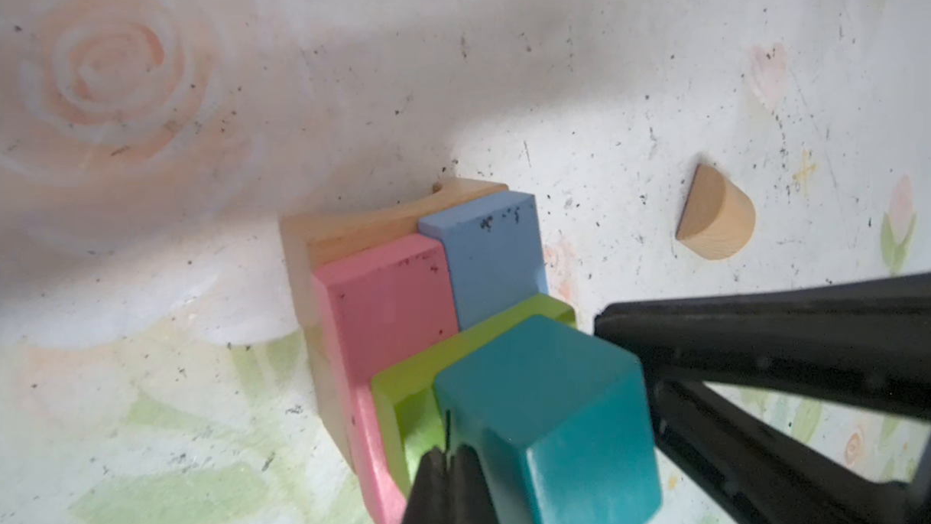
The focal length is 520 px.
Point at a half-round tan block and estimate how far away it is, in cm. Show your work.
Location: (716, 215)
Edges: (707, 258), (730, 181)
Apparent span = √((730 − 707)² + (258 − 181)²) = 80 px
True span ≈ 3.5 cm
Distance = focal length × true span ÷ apparent span = 520 × 3.5 ÷ 80 = 22.8 cm
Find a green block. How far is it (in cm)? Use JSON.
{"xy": [410, 406], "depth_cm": 10.4}
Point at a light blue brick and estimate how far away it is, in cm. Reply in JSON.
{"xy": [491, 263], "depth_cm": 12.8}
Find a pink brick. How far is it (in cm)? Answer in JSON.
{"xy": [382, 303], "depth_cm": 11.3}
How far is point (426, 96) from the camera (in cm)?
16.5
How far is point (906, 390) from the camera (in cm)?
7.5
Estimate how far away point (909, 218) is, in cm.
37.6
